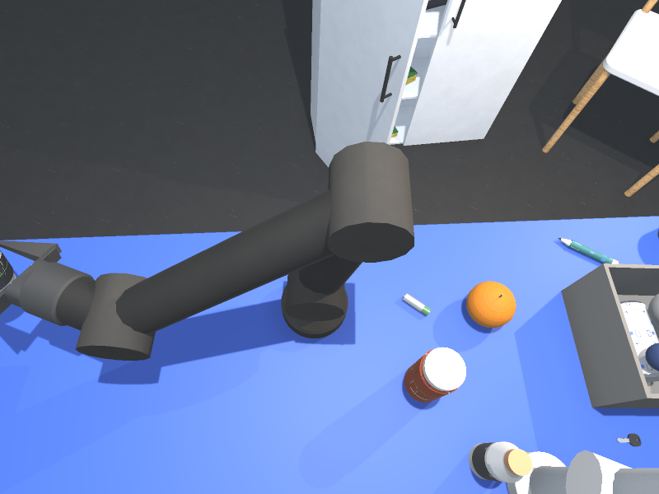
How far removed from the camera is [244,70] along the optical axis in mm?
1970

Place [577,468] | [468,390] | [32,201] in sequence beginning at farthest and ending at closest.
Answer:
1. [32,201]
2. [468,390]
3. [577,468]

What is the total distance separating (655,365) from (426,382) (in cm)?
35.0

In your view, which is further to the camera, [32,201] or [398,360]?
[32,201]

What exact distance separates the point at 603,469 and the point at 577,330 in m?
0.315

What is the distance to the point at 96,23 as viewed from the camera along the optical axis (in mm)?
2064

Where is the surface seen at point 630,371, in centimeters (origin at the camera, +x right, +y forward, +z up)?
(42.8, 58.5, -17.7)

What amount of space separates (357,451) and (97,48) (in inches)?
86.27

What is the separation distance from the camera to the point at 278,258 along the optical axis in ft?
1.398

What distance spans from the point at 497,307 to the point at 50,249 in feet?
2.207

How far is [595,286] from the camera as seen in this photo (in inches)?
26.03

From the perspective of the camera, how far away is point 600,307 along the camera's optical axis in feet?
2.127

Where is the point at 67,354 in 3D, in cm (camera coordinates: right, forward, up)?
(-41.8, 65.5, -17.1)

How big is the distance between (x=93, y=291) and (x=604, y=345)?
74.2cm

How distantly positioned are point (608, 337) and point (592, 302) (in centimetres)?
6.1

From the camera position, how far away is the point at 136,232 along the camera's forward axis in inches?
60.91

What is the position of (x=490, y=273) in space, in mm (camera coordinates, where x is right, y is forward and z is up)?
(298, 761, -49)

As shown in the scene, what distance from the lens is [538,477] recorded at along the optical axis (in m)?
0.559

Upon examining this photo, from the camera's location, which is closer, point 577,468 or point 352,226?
point 352,226

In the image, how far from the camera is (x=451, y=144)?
5.999 ft

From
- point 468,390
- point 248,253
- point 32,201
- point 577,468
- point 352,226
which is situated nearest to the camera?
point 352,226

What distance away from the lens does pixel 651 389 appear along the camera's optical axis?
67.7 cm

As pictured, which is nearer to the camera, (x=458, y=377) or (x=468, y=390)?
(x=458, y=377)
